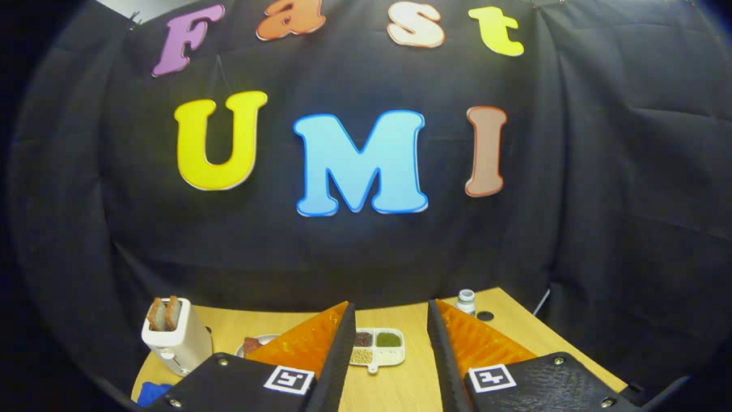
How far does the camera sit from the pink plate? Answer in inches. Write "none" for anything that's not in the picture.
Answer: none
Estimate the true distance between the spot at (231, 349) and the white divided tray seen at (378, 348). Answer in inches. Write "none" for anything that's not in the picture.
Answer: 16.1 inches.
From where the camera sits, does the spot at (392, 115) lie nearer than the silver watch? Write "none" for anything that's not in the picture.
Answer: none
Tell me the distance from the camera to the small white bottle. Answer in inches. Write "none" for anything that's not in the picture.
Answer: 21.5 inches.
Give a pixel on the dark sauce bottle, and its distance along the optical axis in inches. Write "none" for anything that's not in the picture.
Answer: none
